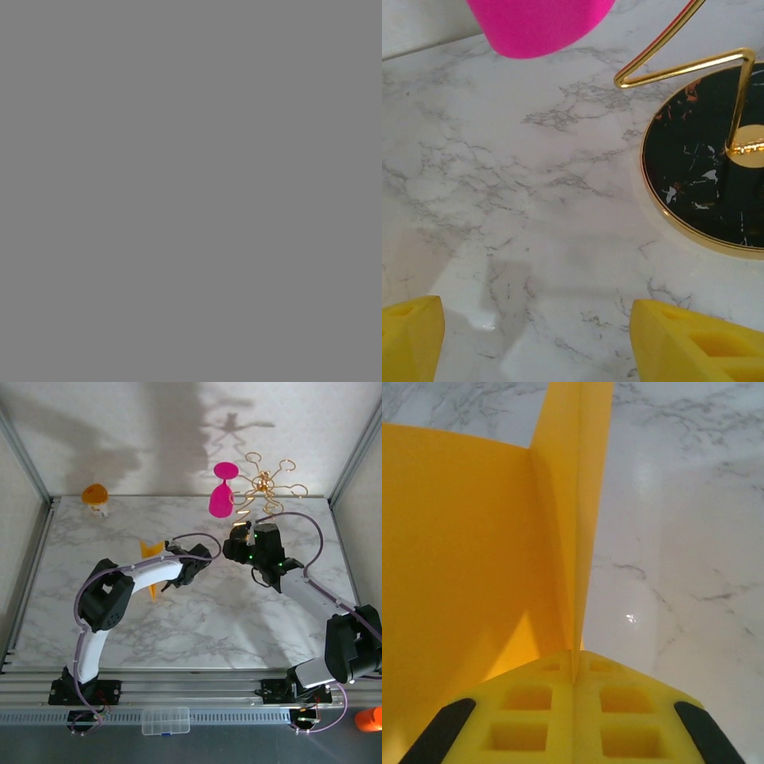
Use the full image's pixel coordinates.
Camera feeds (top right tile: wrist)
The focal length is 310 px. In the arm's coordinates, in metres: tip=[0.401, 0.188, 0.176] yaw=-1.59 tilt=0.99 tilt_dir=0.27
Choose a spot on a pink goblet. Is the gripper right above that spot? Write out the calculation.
Pink goblet: pixel (535, 24)
Spot straight below the gripper: (629, 344)
Error right in the picture ≈ -0.002 m
Error up in the picture ≈ 0.141 m
Picture right, in the arm's axes = (cos(yaw), sin(yaw)) = (cos(-1.59), sin(-1.59)) = (-0.019, -1.000)
Picture up, in the arm's axes = (-sin(yaw), cos(yaw)) = (1.000, -0.019)
Move = error right × picture right + error up × picture up = -0.002 × (-0.019, -1.000) + 0.141 × (1.000, -0.019) = (0.141, -0.001) m
New position = tip + move = (0.401, 0.188) + (0.141, -0.001) = (0.542, 0.187) m
Distance to move = √(0.141² + (-0.001)²) = 0.141 m
Lined up (within 0.02 m)? 0.141 ≥ 0.02, so no
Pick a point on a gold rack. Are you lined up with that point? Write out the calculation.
Gold rack: pixel (702, 183)
Spot straight below the gripper: (629, 344)
Error right in the picture ≈ 0.070 m
Error up in the picture ≈ 0.103 m
Picture right, in the arm's axes = (cos(yaw), sin(yaw)) = (cos(-1.59), sin(-1.59)) = (-0.019, -1.000)
Picture up, in the arm's axes = (-sin(yaw), cos(yaw)) = (1.000, -0.019)
Move = error right × picture right + error up × picture up = 0.070 × (-0.019, -1.000) + 0.103 × (1.000, -0.019) = (0.102, -0.072) m
New position = tip + move = (0.401, 0.188) + (0.102, -0.072) = (0.503, 0.116) m
Distance to move = √(0.102² + (-0.072)²) = 0.125 m
Lined up (within 0.02 m)? 0.125 ≥ 0.02, so no
